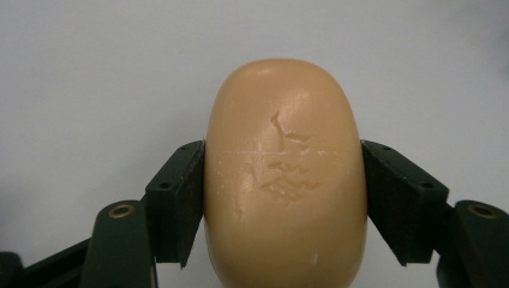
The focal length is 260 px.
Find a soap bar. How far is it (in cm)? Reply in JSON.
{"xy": [285, 207], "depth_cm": 7.4}
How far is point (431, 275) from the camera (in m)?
0.136
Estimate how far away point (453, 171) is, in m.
0.169
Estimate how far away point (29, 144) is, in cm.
17.3
